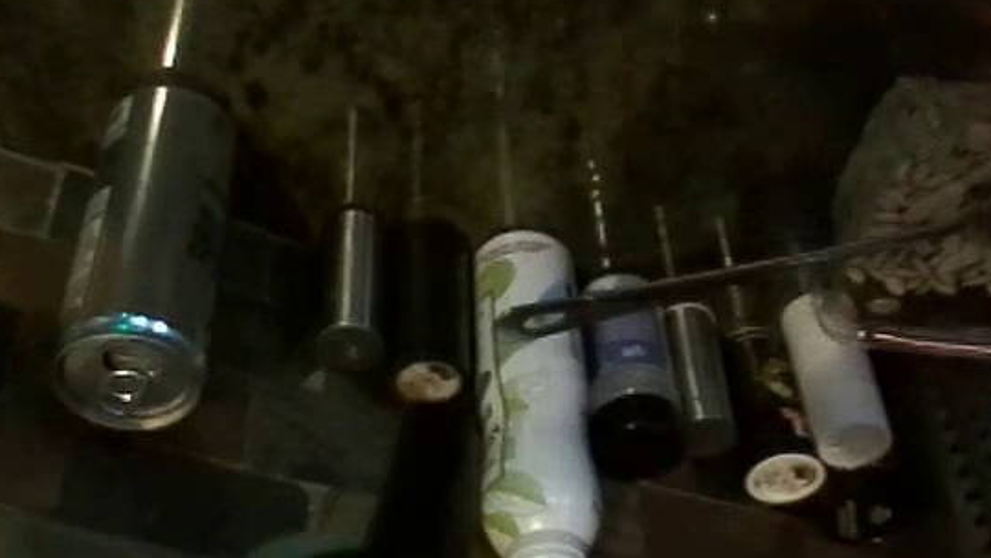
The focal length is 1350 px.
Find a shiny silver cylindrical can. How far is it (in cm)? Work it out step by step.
Location: (134, 318)
Endpoints: (78, 247), (218, 266)
Size in the image = sqrt((218 - 78)^2 + (266 - 247)^2) = 141 px
Actual size: about 5.4 cm
Distance from the camera = focal length * actual size / size in the image = 1350 * 5.4 / 141 = 51.7 cm
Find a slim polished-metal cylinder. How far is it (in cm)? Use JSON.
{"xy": [347, 336], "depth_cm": 61.0}
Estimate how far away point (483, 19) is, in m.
0.59
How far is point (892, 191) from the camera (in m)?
0.62
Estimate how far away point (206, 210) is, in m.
0.56
